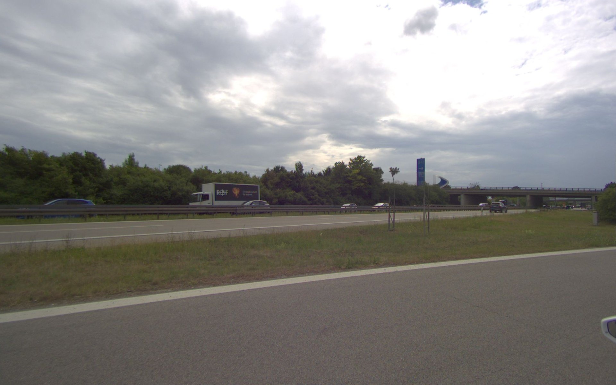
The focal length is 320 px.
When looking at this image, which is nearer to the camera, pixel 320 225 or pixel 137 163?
pixel 320 225

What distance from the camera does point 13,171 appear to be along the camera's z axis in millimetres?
32154

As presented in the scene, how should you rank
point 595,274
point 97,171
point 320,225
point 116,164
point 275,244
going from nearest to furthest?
point 595,274 < point 275,244 < point 320,225 < point 97,171 < point 116,164

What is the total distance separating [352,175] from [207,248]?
6616 centimetres

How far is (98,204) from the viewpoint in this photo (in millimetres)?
18468

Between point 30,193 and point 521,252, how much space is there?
3904cm

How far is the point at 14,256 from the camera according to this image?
6658mm

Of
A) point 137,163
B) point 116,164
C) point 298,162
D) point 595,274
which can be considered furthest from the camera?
point 298,162

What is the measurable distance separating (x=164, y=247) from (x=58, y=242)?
3.25 meters

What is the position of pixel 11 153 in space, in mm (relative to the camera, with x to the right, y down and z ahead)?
(-31435, -4182, 33160)

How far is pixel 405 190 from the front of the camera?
15.4 meters

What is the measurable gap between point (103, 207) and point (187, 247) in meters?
13.1

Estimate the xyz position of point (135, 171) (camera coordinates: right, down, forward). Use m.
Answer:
(-23.53, -3.07, 42.41)

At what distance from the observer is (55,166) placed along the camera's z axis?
32239mm

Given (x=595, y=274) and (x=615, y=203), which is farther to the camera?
(x=615, y=203)

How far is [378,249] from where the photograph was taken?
903 cm

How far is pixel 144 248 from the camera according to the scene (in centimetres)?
820

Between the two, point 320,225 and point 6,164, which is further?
point 6,164

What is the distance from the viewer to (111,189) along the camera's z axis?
3583 cm

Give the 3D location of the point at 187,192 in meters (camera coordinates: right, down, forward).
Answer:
(-16.06, -0.34, 41.22)

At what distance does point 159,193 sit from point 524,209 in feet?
166

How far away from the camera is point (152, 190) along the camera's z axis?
3809 centimetres

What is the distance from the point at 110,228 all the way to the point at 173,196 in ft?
96.1
